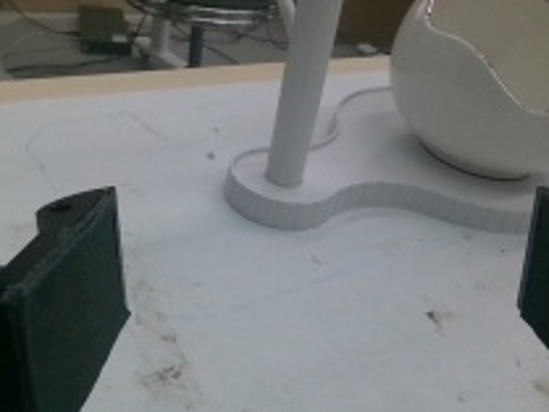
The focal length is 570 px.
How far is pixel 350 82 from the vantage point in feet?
1.55

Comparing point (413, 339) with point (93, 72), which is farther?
point (93, 72)

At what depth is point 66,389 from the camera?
0.08 meters

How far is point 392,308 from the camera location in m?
0.25

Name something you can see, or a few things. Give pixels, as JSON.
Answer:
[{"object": "bowl", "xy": [510, 87]}]

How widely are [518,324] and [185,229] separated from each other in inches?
6.30

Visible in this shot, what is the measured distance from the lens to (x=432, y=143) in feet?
1.10

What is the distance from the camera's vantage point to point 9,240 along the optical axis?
0.802 feet

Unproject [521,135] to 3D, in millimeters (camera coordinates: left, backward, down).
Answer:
(-130, -301, -37)

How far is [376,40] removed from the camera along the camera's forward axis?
2765mm

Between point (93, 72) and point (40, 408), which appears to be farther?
point (93, 72)

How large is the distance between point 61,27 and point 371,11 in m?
1.37

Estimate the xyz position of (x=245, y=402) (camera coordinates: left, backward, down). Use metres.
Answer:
(0.010, -0.197, 0.068)

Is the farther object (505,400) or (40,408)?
(505,400)

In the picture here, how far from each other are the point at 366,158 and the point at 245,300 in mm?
137

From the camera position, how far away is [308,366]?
21.5cm

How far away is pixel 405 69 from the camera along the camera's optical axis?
0.33 meters

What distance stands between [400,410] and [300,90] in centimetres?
14.8
